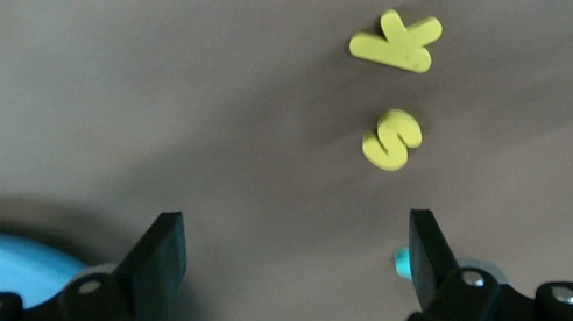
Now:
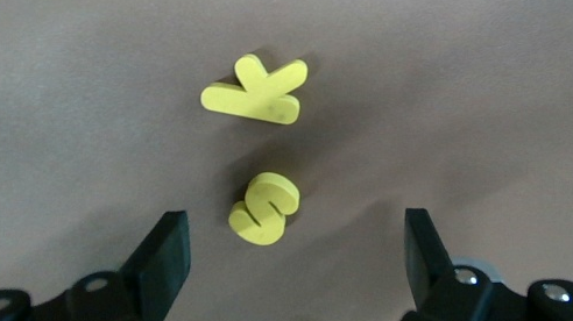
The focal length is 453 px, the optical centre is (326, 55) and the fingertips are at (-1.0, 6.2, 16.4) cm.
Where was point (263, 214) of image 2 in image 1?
[392, 145]
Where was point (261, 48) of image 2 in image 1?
[402, 4]
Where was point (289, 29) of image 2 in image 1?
out of view
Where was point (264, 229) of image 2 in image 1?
[391, 158]
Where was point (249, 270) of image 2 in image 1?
[376, 191]
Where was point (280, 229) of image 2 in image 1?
[404, 159]
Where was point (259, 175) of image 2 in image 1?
[390, 110]
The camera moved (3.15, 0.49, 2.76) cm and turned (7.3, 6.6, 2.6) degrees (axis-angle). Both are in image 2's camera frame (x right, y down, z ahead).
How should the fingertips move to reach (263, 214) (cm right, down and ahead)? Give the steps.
Same point in image 1: (392, 145)
Lens distortion: small
Without the rotation = (392, 145) rotated by (-7.3, -6.6, -2.6) degrees = (346, 204)
Parallax in x = 346 - 263 = 83 px
Pixels from centre = 346 - 326 = 20 px
Depth = (focal length × move right - pixels from centre × move ahead) / parallax = (453 × 3.15 - 20 × 2.76) / 83 = (1426.95 - 55.2) / 83 = 1371.75 / 83 = 16.5 cm
Right of the camera = (x - centre x) × depth / focal length = (263 - 326) × 16.5 / 453 = -2.3 cm
Down from the camera = (y - centre y) × depth / focal length = (214 - 55) × 16.5 / 453 = 5.8 cm
Offset = (right, down, depth) - fingertips = (-2.3, 5.8, 16.5) - (-1.0, 6.2, 16.4) = (-1.3, -0.4, 0.1) cm
Would the fingertips close on that exact spot? yes
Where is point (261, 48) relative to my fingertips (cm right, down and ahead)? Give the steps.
Same point in image 1: (402, 4)
Lens distortion: small
Without the rotation = (402, 4) rotated by (-7.3, -6.6, -2.6) degrees = (348, 60)
Parallax in x = 348 - 261 = 87 px
Pixels from centre = 348 - 326 = 22 px
Depth = (focal length × move right - pixels from centre × move ahead) / parallax = (453 × 3.15 - 22 × 2.76) / 87 = (1426.95 - 60.72) / 87 = 1366.23 / 87 = 15.7 cm
Right of the camera = (x - centre x) × depth / focal length = (261 - 326) × 15.7 / 453 = -2.3 cm
Down from the camera = (y - centre y) × depth / focal length = (48 - 55) × 15.7 / 453 = -0.2 cm
Offset = (right, down, depth) - fingertips = (-2.3, -0.2, 15.7) - (-1.0, 6.2, 16.4) = (-1.3, -6.4, -0.7) cm
Would the fingertips close on that exact spot? no
